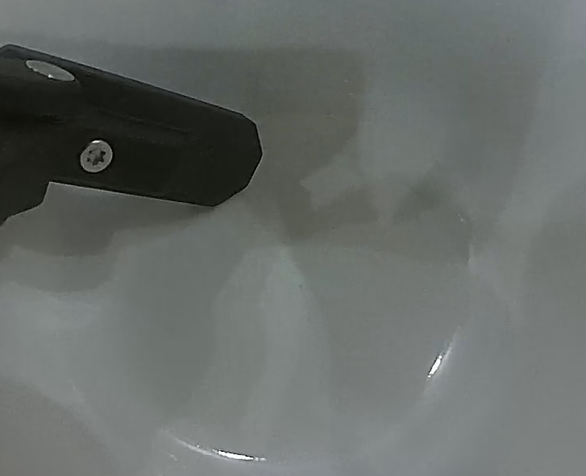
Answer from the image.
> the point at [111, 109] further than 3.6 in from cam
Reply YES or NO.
NO
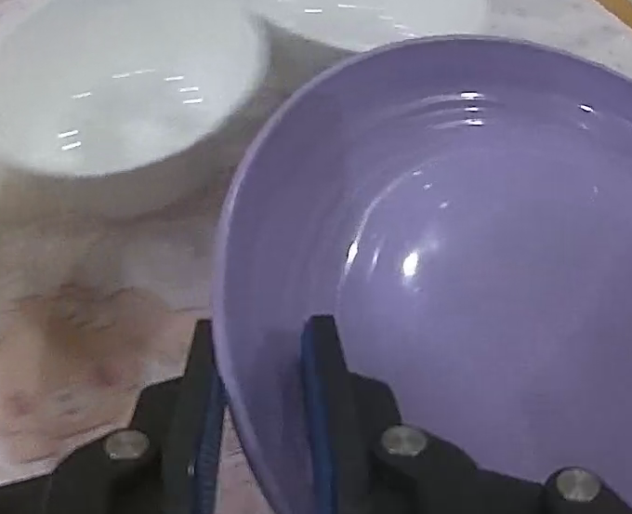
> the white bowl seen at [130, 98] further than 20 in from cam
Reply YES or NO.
NO
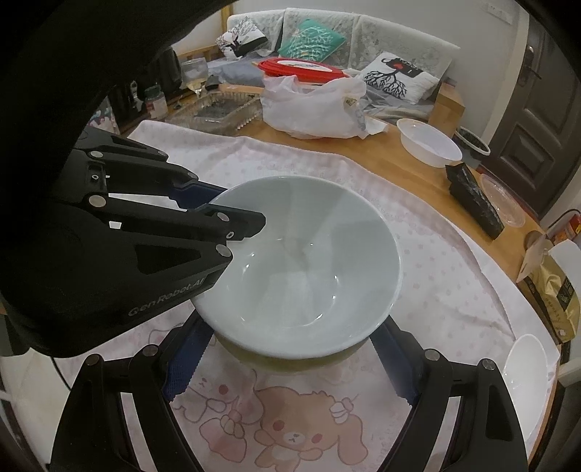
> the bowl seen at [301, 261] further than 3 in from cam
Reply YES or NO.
YES
